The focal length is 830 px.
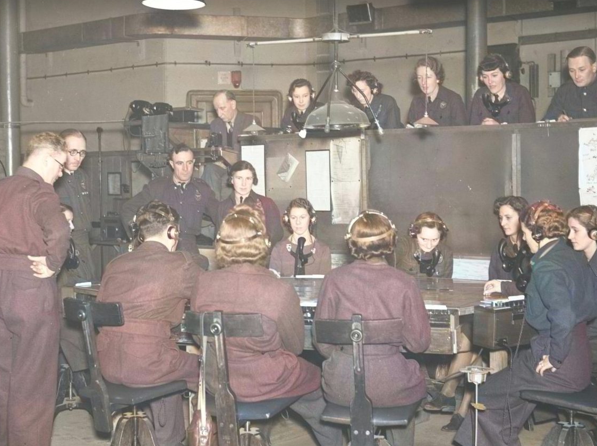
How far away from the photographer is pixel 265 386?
377cm

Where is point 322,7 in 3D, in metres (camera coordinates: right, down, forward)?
(0.33, -3.04, 11.57)

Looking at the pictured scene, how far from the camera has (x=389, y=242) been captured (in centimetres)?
387

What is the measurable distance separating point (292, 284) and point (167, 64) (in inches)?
282

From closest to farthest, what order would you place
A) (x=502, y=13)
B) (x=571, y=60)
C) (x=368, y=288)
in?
(x=368, y=288) < (x=571, y=60) < (x=502, y=13)

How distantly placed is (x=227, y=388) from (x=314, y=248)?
220 cm

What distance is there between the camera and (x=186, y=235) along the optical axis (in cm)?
651

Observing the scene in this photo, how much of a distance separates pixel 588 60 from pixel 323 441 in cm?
331

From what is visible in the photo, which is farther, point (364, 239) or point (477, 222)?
point (477, 222)

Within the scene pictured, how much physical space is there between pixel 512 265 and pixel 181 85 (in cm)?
736

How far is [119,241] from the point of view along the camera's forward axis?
7910mm

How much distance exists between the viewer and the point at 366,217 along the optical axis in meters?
3.98

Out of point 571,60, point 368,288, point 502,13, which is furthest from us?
point 502,13

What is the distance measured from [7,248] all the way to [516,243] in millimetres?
3095

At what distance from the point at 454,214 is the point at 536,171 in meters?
0.69

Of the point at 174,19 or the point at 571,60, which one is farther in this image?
the point at 174,19

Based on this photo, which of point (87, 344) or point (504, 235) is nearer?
point (87, 344)

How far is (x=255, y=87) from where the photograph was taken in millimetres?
11774

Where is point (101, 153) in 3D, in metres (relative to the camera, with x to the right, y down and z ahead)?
(-2.37, -0.84, 9.92)

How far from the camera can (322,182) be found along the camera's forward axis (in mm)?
6699

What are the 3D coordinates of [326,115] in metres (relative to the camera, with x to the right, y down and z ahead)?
(0.17, -0.67, 5.14)

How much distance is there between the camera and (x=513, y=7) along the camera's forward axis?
10.2m

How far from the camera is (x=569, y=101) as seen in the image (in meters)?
5.98
